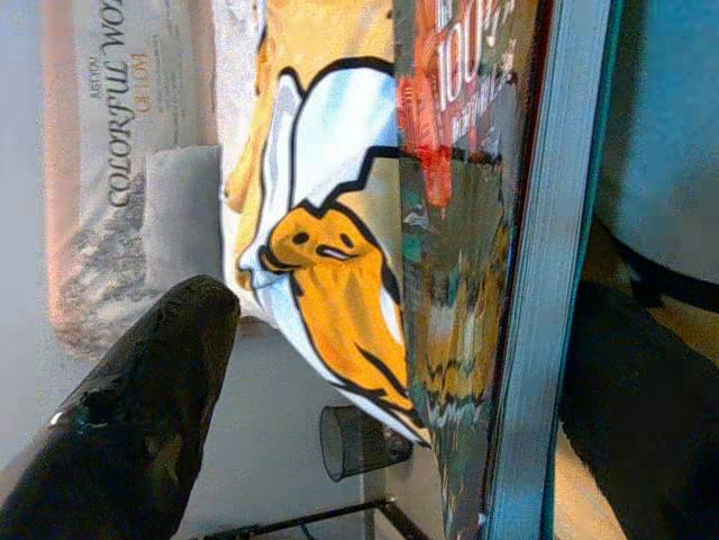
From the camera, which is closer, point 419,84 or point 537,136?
point 537,136

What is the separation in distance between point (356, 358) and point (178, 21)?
1.261m

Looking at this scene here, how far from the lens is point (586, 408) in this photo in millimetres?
81

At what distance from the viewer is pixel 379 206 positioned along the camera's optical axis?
0.216 meters

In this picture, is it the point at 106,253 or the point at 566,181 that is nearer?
the point at 566,181

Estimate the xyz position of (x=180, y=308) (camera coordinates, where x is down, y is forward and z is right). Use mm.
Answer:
(8, 82, -32)

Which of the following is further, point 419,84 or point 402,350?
point 402,350

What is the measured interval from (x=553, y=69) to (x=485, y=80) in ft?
0.084

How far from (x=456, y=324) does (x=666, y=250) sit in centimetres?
5.0

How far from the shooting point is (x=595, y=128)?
72 mm

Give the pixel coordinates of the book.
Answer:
(471, 294)

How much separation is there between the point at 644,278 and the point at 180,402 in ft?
0.337

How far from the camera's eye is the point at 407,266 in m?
0.180

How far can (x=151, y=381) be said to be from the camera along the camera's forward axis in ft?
0.217

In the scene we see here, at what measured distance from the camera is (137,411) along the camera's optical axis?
62 millimetres

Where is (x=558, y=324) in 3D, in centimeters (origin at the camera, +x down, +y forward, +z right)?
(1.0, 7.9, 3.5)

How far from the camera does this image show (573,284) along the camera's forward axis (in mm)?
78

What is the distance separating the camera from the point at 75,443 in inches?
2.24
